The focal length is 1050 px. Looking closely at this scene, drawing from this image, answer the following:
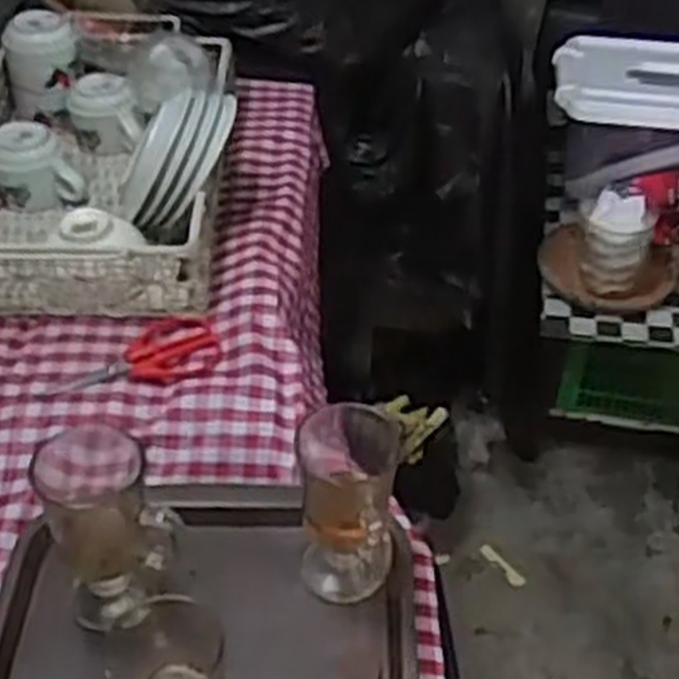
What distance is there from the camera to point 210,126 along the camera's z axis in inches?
38.76

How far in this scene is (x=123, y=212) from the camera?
104.0 cm

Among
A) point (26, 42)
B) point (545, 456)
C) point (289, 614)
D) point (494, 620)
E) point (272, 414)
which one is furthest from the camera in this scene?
point (545, 456)

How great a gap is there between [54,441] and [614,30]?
125.1 centimetres

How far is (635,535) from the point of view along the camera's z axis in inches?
66.91

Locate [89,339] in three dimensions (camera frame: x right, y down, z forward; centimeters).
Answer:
(-21.9, 0.0, 93.9)

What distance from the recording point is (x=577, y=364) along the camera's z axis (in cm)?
166.0

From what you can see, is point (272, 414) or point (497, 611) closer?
point (272, 414)

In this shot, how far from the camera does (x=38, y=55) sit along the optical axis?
1.10 metres

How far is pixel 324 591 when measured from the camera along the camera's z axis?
795 millimetres

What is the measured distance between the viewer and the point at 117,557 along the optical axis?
0.74 m

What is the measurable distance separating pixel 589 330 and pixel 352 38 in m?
0.53

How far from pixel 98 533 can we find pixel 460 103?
2.589 ft

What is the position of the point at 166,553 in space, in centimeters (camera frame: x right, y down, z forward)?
(-11.8, 14.7, 73.1)

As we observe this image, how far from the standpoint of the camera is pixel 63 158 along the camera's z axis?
1054 millimetres

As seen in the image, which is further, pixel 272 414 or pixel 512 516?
pixel 512 516

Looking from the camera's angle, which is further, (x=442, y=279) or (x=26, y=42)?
(x=442, y=279)

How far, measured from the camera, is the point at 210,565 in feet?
2.61

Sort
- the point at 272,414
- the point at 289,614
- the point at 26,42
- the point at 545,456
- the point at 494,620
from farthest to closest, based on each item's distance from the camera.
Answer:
the point at 545,456, the point at 494,620, the point at 26,42, the point at 272,414, the point at 289,614

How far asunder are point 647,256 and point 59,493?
95.9 cm

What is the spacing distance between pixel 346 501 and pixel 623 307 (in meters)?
0.91

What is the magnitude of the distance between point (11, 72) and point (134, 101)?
13.5cm

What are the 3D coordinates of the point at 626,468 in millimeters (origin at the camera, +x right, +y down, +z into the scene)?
(495, 222, 1791)
